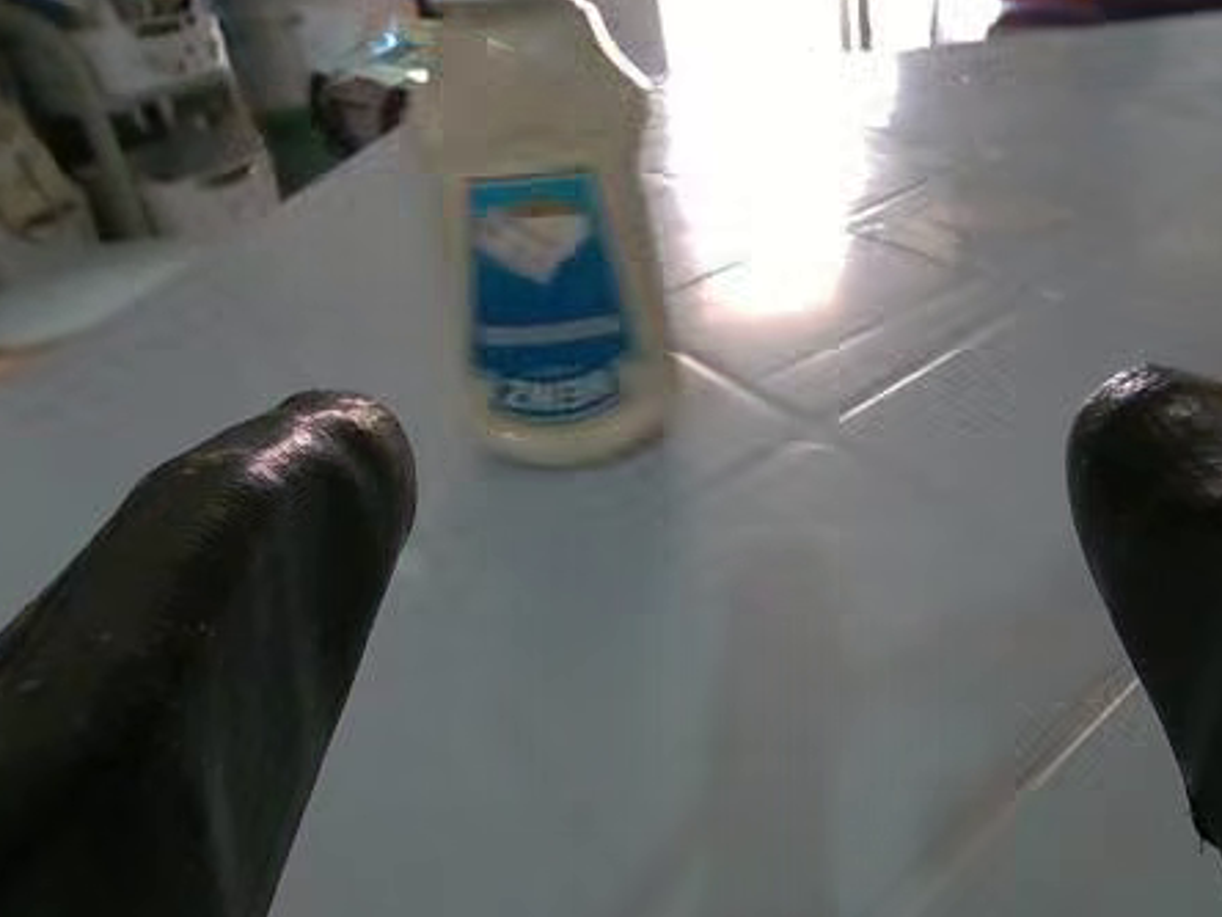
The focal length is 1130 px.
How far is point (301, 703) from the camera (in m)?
0.080
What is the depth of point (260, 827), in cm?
7.3
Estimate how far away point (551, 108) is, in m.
0.271
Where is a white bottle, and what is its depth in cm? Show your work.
Location: (532, 111)
Endpoints: (444, 191), (636, 174)
Apparent size = sqrt((636 - 444)^2 + (191 - 174)^2) = 193 px
Real size: about 4.9 cm
Distance from the camera = focal length * real size / apparent size = 1130 * 4.9 / 193 = 28.7 cm
